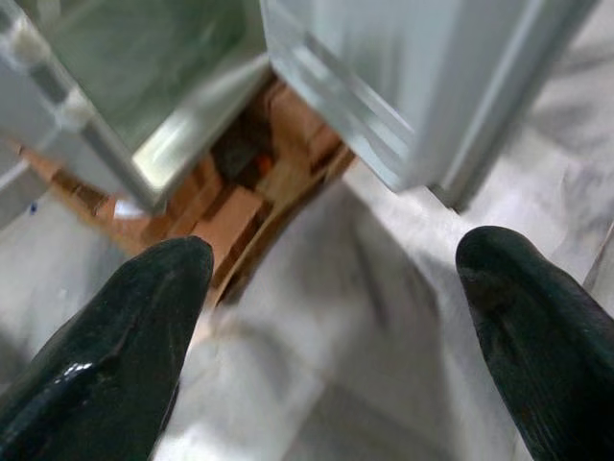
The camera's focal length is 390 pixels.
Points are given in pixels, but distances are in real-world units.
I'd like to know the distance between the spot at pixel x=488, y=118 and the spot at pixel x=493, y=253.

32.6 cm

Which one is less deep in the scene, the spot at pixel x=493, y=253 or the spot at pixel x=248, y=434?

the spot at pixel x=493, y=253

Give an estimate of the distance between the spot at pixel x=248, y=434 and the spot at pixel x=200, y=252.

68.0 cm

